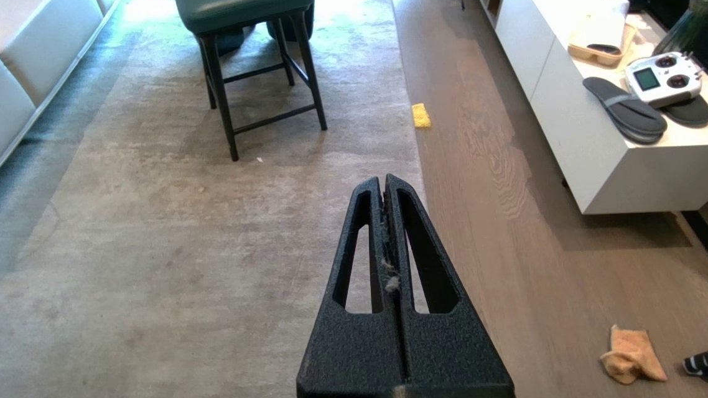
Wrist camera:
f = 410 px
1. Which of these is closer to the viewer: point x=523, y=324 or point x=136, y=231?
point x=523, y=324
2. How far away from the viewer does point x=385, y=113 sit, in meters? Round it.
approximately 1.8 m
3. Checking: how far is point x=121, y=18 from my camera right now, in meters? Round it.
approximately 2.4 m
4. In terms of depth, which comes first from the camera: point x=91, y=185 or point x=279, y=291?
point x=279, y=291
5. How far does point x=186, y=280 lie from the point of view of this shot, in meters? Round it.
approximately 1.3 m
